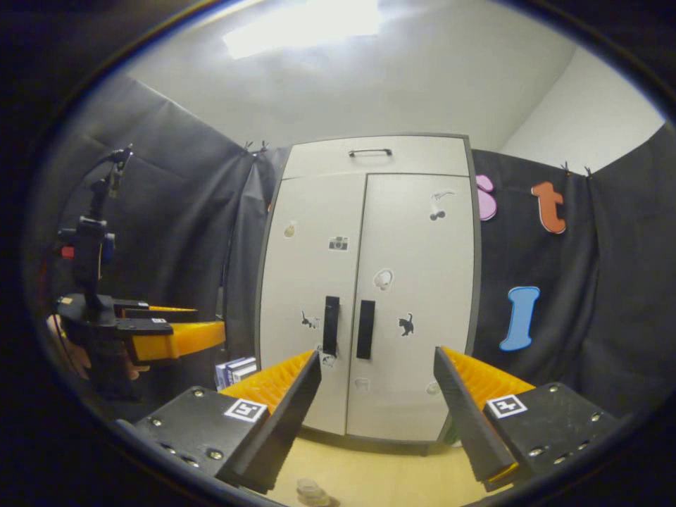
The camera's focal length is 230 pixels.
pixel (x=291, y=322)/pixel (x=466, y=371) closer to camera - pixel (x=466, y=371)
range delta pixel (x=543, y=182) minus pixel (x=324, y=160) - 3.5 inches
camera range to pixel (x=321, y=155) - 23.2 inches
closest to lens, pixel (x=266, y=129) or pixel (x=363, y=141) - pixel (x=363, y=141)
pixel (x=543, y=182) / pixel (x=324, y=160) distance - 39.2 inches
